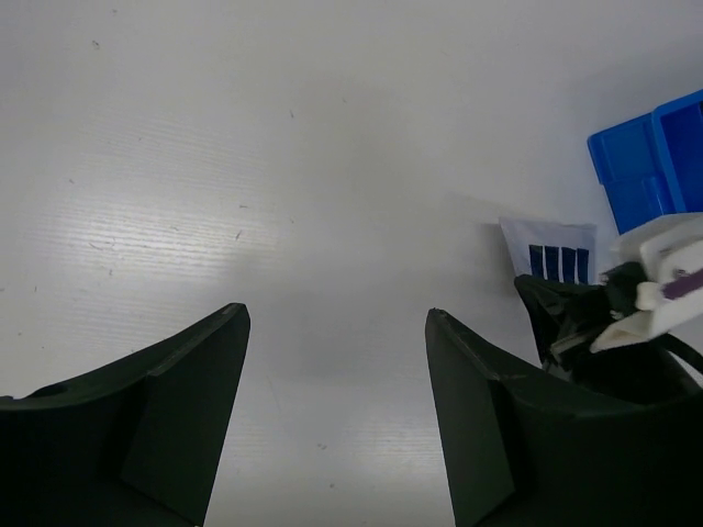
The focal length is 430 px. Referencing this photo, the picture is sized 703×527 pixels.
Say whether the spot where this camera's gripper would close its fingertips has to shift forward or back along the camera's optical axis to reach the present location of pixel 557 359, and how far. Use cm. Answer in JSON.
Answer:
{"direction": "forward", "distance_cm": 11.0}

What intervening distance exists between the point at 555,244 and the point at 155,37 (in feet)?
1.44

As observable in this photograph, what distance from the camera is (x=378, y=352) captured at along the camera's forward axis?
0.42 meters

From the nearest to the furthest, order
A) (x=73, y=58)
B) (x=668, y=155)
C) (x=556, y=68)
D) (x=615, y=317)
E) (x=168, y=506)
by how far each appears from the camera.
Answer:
(x=168, y=506) < (x=615, y=317) < (x=73, y=58) < (x=668, y=155) < (x=556, y=68)

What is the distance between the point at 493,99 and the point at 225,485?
458 mm

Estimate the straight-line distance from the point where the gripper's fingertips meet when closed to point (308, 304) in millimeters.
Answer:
254

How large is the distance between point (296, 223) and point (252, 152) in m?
0.07

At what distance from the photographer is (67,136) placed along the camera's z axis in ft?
1.15

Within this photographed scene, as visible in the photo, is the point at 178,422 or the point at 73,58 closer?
the point at 178,422

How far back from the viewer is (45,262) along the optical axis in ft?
1.14

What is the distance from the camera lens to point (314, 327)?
0.40 meters

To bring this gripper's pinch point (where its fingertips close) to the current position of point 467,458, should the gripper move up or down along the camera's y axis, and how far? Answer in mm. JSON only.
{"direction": "down", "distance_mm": 26}

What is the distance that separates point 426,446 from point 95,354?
1.043 ft

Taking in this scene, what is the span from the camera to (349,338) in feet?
1.35

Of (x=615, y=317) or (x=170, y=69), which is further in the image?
(x=170, y=69)

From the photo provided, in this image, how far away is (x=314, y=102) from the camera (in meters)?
0.40

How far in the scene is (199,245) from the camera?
376mm

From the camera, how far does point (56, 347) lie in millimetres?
349

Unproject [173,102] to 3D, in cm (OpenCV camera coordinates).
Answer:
(-15.4, -14.2, 37.0)

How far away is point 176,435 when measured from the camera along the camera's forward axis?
0.304 feet

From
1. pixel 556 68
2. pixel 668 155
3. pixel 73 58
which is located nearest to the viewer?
pixel 73 58

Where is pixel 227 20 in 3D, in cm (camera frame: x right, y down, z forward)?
(-11.0, -22.0, 38.0)

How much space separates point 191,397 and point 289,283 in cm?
29.6

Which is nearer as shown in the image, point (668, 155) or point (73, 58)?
point (73, 58)

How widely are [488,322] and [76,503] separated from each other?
426 millimetres

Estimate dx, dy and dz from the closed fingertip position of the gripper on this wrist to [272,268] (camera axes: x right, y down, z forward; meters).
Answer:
(-0.065, -0.016, 0.243)

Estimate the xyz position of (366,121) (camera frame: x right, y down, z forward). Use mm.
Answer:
(14, -140, 413)
